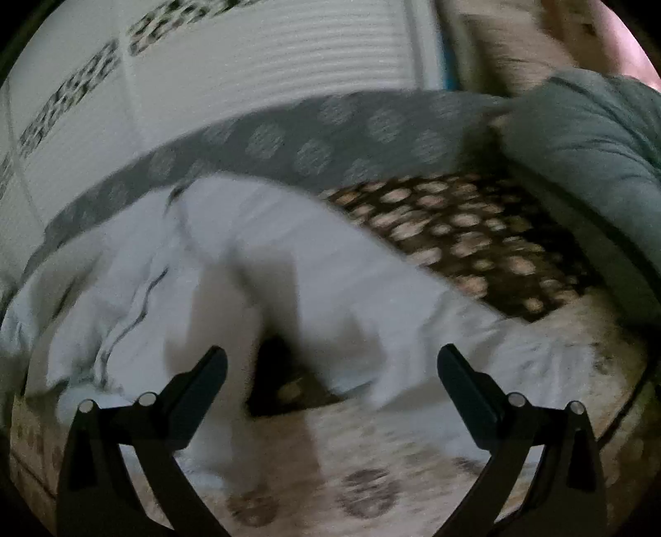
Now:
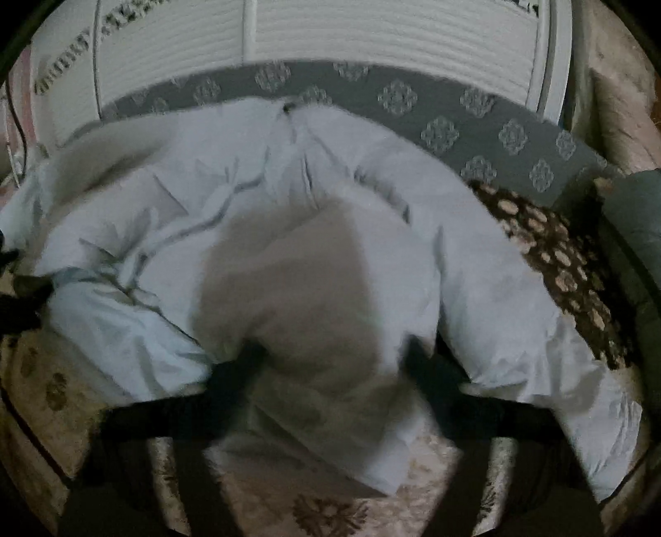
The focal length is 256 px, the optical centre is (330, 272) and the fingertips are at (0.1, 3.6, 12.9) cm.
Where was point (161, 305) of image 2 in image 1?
[120, 388]
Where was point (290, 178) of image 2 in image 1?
[179, 265]
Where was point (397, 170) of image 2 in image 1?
[251, 226]
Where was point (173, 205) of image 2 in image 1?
[113, 313]
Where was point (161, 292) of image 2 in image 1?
[120, 377]
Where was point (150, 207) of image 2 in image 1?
[99, 320]
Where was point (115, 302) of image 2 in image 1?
[95, 395]
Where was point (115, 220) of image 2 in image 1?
[78, 339]
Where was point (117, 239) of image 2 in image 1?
[83, 353]
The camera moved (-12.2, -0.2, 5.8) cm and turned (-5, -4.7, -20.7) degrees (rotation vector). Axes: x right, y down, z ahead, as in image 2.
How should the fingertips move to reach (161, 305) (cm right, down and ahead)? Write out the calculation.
Match in image 1: (120, 388)
Lens distortion: too large to triangulate
Depth by eye ~ 17.1 cm
Right of the camera ~ -13.6 cm
Down from the camera ~ 2.6 cm
Offset = (right, down, depth) - fingertips = (-13.6, 2.6, 17.1) - (0.1, 3.6, 12.9) = (-13.7, -1.0, 4.2) cm
Would closing now pinch that exact spot? no
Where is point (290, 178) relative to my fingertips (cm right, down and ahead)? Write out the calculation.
Match in image 1: (179, 265)
Lens distortion: too large to triangulate
Depth by eye ~ 27.7 cm
Right of the camera ~ -4.6 cm
Down from the camera ~ -10.8 cm
Offset = (right, down, depth) - fingertips = (-4.6, -10.8, 27.7) - (0.1, 3.6, 12.9) = (-4.7, -14.4, 14.8) cm
Would closing now pinch that exact spot? no
